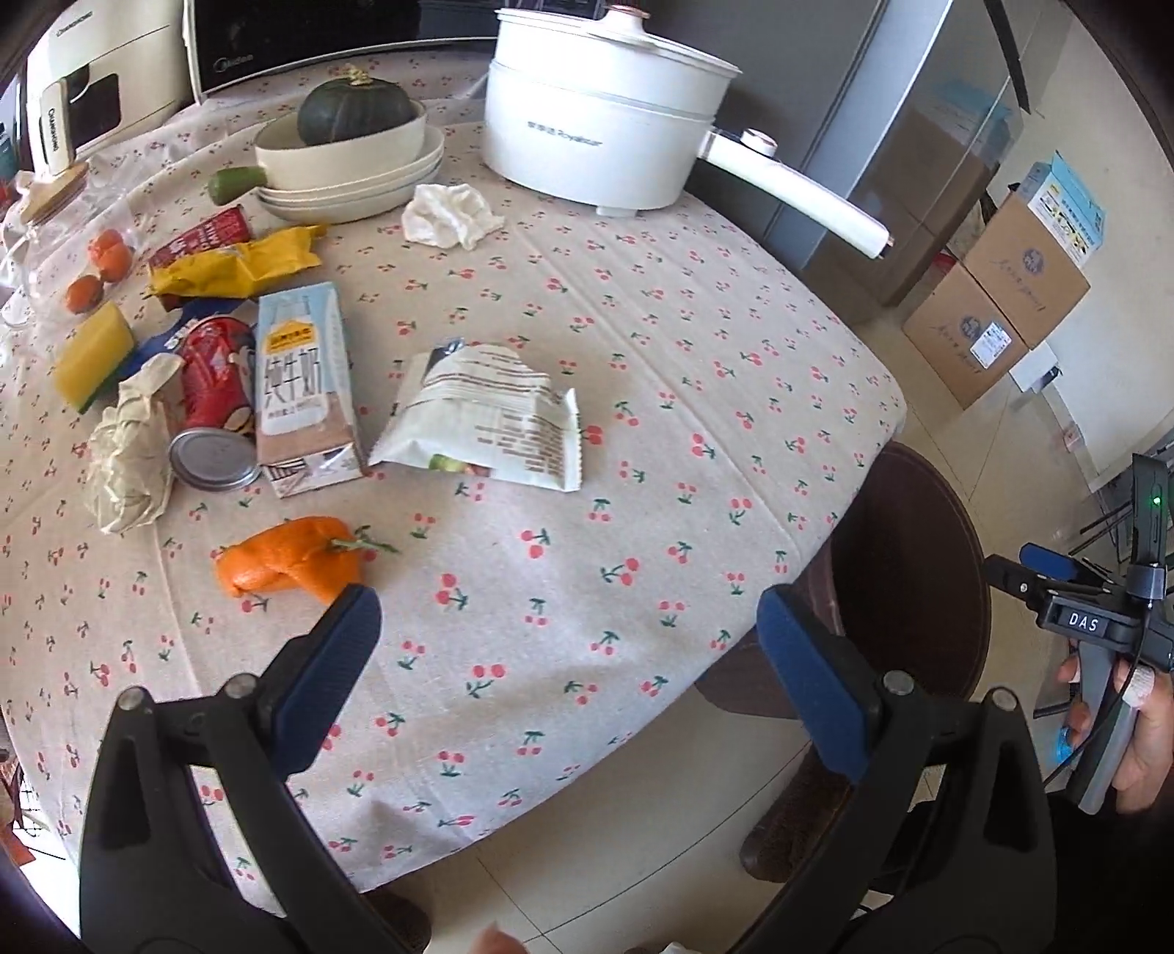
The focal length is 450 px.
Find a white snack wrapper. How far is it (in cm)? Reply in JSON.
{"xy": [485, 419], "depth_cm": 20.2}
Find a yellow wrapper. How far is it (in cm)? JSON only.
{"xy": [235, 268], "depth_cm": 20.1}
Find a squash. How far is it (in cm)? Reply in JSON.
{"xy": [355, 113], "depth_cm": 23.9}
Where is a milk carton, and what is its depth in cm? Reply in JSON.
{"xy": [305, 382], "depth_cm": 18.4}
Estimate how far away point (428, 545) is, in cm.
19.6
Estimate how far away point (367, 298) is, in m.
0.257
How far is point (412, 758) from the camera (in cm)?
14.1
